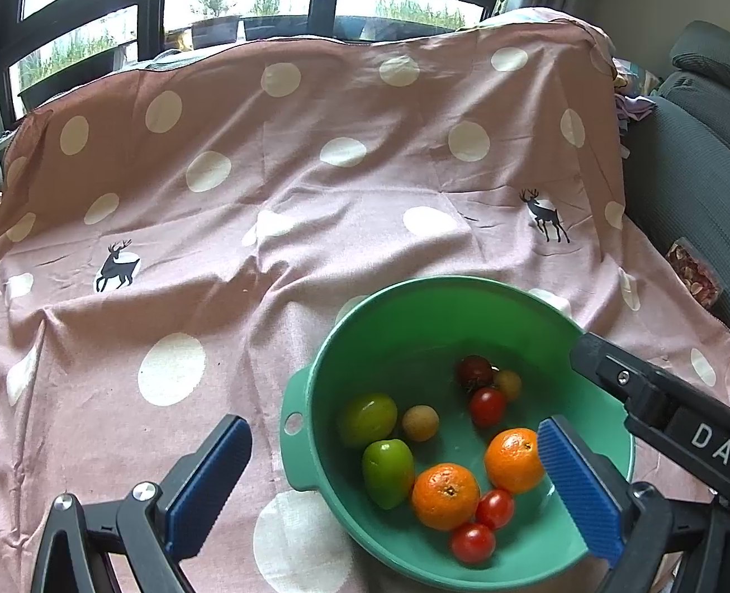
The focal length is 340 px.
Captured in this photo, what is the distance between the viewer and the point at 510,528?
17.8cm

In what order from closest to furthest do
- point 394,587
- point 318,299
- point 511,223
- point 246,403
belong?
point 394,587 → point 246,403 → point 318,299 → point 511,223

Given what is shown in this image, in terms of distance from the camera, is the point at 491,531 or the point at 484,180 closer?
the point at 491,531

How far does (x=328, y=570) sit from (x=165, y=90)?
0.636 metres

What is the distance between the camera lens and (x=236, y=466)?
3.86 inches

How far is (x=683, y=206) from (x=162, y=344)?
80.5 centimetres

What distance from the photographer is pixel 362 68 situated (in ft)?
1.616

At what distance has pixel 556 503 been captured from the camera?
0.595ft

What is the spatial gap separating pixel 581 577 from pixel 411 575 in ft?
0.515

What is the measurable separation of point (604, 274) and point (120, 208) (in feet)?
2.352

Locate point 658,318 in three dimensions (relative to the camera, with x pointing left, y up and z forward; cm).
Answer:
(-43.4, -2.5, 37.3)

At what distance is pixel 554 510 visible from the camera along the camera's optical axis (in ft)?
0.582

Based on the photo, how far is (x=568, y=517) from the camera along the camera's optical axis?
161 mm

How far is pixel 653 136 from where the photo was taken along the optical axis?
18.68 inches

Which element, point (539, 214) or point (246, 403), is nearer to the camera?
point (246, 403)

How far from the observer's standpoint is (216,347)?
275 millimetres

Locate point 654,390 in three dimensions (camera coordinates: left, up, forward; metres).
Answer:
(-0.078, -0.024, 0.066)

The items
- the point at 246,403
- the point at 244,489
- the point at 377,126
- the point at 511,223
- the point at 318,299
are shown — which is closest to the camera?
the point at 244,489

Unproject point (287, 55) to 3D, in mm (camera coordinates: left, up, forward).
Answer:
(140, 404, 460)

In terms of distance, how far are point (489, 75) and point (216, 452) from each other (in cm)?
62.7

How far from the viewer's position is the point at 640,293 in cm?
40.7

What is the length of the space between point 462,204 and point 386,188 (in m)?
0.109

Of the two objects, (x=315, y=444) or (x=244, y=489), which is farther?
(x=244, y=489)
